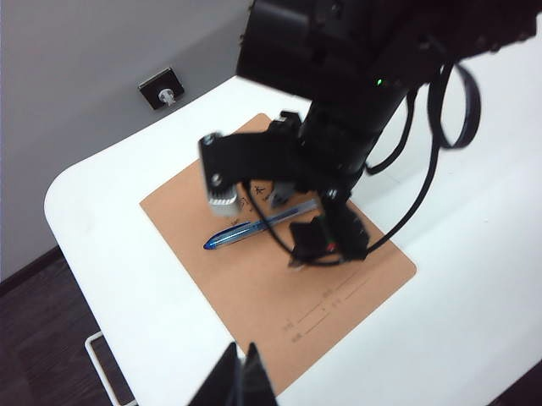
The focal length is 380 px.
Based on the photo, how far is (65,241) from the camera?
440 mm

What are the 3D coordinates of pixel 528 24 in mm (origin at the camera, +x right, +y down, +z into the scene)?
(118, -85, 181)

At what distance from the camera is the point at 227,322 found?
37.9 cm

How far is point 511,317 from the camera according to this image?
1.146 ft

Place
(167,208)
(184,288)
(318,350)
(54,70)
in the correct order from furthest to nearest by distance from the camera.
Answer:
(54,70)
(167,208)
(184,288)
(318,350)

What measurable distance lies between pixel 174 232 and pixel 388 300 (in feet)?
0.770

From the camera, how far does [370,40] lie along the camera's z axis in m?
0.206

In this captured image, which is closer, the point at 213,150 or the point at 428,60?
the point at 428,60

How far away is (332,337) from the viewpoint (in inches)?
14.15

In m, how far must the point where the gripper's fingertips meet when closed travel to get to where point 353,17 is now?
0.180

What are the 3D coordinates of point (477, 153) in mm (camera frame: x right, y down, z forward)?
(212, -54, 411)

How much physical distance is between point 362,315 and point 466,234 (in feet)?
0.431

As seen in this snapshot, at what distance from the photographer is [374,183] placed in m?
0.415

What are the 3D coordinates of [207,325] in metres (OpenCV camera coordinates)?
(-0.071, 0.121, 0.384)

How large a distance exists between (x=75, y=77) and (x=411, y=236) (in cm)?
69.5

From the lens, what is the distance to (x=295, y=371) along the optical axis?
0.354 meters

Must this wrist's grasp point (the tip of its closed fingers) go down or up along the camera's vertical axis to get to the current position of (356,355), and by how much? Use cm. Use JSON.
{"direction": "down", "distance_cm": 10.1}

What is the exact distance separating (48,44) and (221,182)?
22.94 inches

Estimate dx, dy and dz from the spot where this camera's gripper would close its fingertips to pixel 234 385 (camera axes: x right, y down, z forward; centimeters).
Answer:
(0.0, 0.2, -1.0)

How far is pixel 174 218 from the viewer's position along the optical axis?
429mm

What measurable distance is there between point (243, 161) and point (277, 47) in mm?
96

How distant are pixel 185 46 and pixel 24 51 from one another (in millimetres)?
309

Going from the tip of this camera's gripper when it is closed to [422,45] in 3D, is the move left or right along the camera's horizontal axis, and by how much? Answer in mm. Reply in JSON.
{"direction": "right", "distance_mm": 83}

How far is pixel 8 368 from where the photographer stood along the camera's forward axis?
3.533 ft

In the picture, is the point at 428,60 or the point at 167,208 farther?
the point at 167,208

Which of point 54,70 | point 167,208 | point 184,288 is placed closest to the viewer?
point 184,288

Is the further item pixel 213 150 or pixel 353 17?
pixel 213 150
